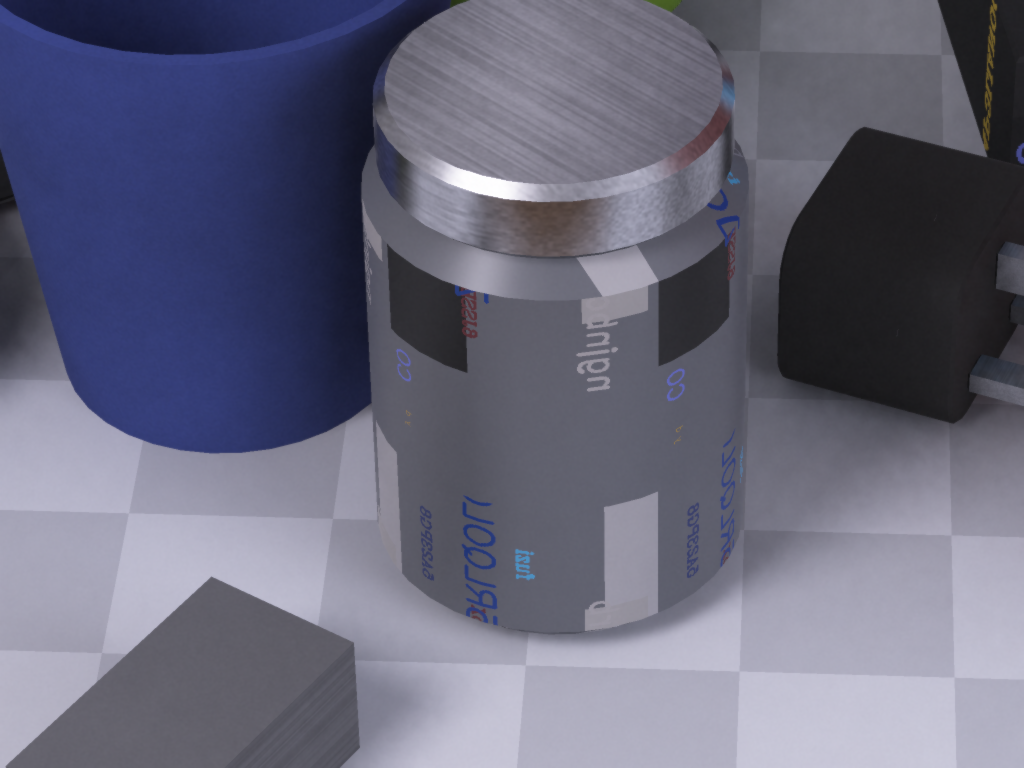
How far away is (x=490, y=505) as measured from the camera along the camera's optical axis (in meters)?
0.751

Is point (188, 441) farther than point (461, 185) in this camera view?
Yes

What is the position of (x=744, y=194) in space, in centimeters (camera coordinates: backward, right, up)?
(-74.1, 3.8, 3.1)

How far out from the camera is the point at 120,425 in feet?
2.685

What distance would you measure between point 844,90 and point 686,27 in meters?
0.158

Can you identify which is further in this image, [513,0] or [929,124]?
[929,124]

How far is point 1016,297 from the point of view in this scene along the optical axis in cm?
82.8

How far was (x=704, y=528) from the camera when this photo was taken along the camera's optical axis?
76.7cm

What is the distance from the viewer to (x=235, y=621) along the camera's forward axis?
2.439 ft

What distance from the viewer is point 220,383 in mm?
800

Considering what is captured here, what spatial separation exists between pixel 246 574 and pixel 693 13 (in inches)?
7.48

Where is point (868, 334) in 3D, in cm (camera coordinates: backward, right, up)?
(-80.5, 6.4, 0.9)

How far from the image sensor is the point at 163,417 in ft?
2.657

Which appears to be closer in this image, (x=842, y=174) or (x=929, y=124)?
(x=842, y=174)

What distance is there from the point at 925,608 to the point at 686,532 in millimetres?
47

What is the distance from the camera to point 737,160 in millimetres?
746

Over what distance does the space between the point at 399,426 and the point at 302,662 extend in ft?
0.152
